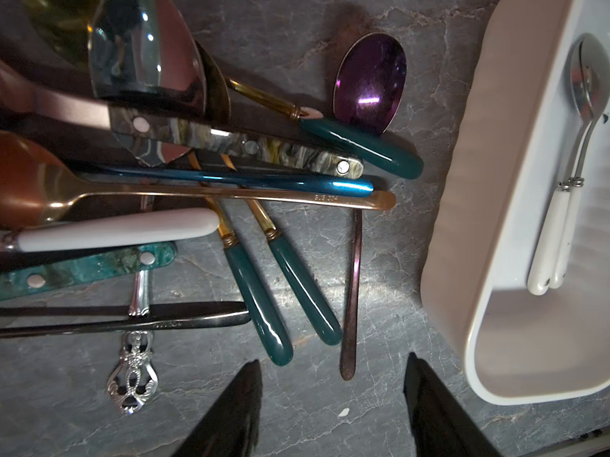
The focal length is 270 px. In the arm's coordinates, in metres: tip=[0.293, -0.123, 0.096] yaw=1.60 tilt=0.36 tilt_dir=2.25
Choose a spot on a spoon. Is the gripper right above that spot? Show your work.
Spoon: pixel (16, 184)
Spot straight below the gripper: (301, 278)
Gap right in the image ≈ -0.115 m
Gap up in the image ≈ 0.058 m
Image right, in the arm's axes = (cos(yaw), sin(yaw)) = (cos(1.60), sin(1.60)) = (-0.029, 1.000)
Image up, in the arm's axes = (-sin(yaw), cos(yaw)) = (-1.000, -0.029)
Move = gap right × image right + gap up × image up = -0.115 × (-0.029, 1.000) + 0.058 × (-1.000, -0.029) = (-0.055, -0.117) m
Target = tip + move = (0.293, -0.123) + (-0.055, -0.117) = (0.238, -0.240) m
Length of the move = √((-0.055)² + (-0.117)²) = 0.129 m
Lined up (within 0.02 m)? 0.129 ≥ 0.02, so no
